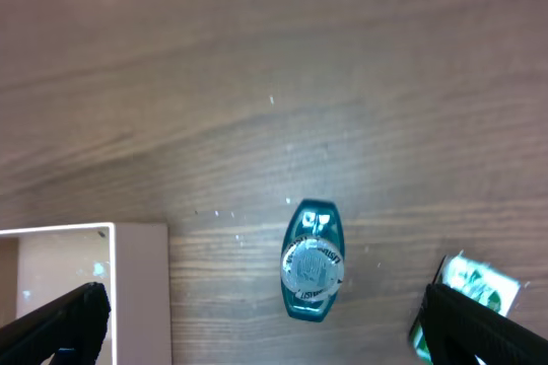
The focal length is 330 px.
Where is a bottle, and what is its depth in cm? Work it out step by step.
Pixel: (314, 241)
Endpoints: (281, 261), (343, 261)
Span in the image = 343 − 281 = 62 px
Real span ≈ 3.0 cm
Depth = focal length × real span ÷ span in the image = 330 × 3.0 ÷ 62 = 16.0 cm
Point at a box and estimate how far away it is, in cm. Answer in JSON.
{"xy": [11, 269], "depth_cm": 36.6}
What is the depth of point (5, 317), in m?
0.352
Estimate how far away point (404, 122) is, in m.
0.330
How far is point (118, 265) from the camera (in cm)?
25.1
